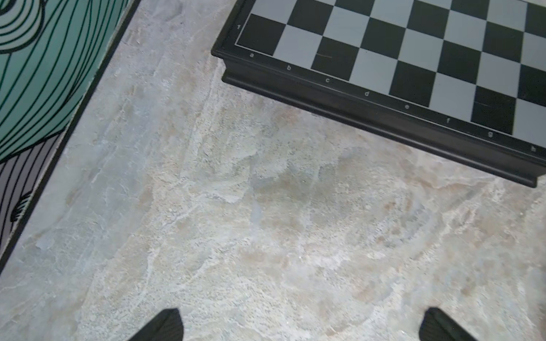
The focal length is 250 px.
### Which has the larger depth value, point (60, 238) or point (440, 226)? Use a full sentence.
Of the two, point (60, 238) and point (440, 226), the farther is point (60, 238).

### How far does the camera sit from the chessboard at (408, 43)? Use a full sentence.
Relative to the camera, the chessboard at (408, 43) sits at a depth of 24.5 centimeters.

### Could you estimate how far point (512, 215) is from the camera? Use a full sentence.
The camera sees point (512, 215) at a depth of 22.2 centimeters.

